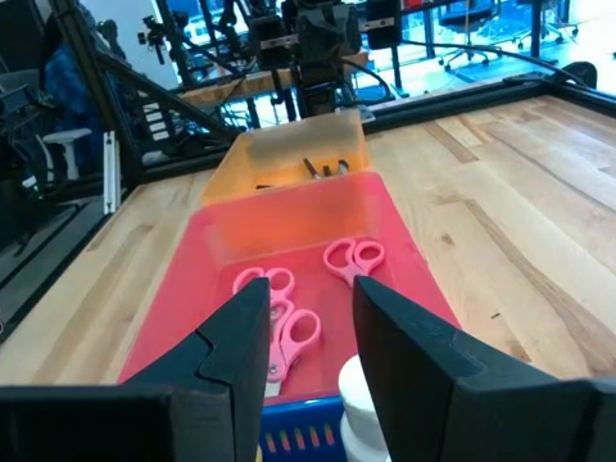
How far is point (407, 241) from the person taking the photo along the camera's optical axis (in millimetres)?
292

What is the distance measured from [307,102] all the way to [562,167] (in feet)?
1.25

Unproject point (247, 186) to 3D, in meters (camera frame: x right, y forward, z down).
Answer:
(-0.091, 0.617, -0.066)

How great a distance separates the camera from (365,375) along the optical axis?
9.7 cm

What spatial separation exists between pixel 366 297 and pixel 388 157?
21.49 inches

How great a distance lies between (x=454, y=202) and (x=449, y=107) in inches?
12.70

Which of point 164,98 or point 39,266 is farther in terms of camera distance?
point 164,98

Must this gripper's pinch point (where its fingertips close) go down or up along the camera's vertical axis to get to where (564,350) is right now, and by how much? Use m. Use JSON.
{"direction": "down", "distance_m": 0.056}

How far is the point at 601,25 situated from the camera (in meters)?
4.40

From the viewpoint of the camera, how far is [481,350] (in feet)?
0.23

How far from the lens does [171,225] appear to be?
56.6 cm

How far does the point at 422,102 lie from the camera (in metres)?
0.76

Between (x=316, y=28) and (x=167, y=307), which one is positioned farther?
(x=316, y=28)

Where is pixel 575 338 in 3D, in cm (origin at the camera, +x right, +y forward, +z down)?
(16.9, 27.5, 6.8)

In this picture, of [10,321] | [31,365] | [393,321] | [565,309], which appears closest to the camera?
[393,321]

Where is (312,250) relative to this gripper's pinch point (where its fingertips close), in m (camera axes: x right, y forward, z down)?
(0.001, 0.316, 0.002)

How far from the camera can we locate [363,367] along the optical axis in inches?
3.83

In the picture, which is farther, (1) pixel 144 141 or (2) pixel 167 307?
(1) pixel 144 141

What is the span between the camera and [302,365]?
0.975 feet

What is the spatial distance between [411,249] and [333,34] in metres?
0.31

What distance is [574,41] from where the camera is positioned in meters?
4.21

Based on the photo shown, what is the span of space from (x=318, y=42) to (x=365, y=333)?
0.47 metres

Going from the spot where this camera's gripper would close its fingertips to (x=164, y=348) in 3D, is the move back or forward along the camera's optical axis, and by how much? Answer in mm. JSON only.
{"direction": "forward", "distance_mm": 180}

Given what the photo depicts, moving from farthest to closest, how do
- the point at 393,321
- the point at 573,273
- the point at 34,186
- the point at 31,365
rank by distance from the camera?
1. the point at 34,186
2. the point at 31,365
3. the point at 573,273
4. the point at 393,321

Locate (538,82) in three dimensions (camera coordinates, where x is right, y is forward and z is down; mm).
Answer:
(377, 707, -244)

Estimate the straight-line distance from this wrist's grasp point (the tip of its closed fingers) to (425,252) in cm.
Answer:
30.0

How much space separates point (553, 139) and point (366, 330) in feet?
1.83
